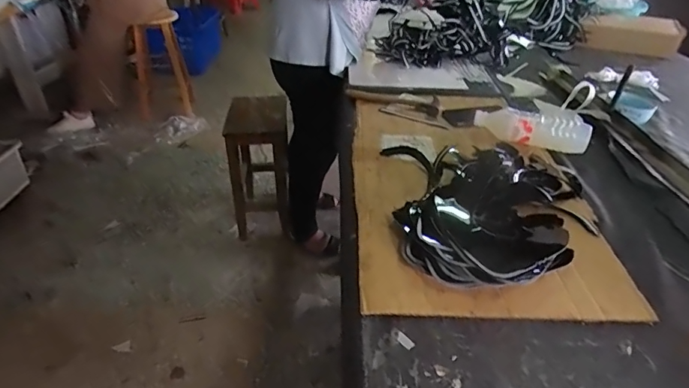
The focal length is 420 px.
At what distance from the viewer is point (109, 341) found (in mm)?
1428

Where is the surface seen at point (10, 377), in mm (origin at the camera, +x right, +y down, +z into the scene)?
(-1018, 560, 1294)

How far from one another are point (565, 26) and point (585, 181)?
1161mm

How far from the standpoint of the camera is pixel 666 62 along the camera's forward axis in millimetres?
1548

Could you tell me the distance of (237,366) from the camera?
4.522 feet

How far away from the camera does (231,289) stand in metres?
1.651

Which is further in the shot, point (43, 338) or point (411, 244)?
point (43, 338)

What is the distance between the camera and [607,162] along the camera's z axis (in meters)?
0.870

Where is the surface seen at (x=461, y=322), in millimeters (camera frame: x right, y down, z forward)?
(151, 165, 545)

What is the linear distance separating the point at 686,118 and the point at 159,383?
1.710m

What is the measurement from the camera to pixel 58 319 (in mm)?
1489

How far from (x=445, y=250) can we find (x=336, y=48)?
85.5cm

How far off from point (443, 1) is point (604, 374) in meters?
1.233

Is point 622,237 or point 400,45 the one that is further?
point 400,45

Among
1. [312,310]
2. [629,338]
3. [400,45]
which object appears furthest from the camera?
[312,310]

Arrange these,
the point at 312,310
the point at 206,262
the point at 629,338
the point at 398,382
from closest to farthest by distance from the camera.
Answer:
the point at 398,382 → the point at 629,338 → the point at 312,310 → the point at 206,262

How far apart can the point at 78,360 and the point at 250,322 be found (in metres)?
0.551

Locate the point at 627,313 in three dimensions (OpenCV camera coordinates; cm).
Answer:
(37.4, 15.8, 56.1)

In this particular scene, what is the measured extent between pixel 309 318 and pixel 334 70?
86.9cm

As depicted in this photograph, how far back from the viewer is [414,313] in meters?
0.551

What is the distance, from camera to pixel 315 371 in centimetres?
132.3

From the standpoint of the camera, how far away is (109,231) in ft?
6.400

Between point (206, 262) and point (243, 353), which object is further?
point (206, 262)
